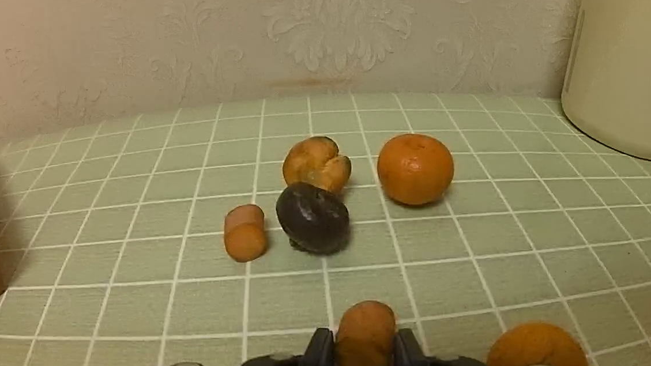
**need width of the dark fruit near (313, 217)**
Roughly 3.8cm

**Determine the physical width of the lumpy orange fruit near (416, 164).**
Roughly 4.3cm

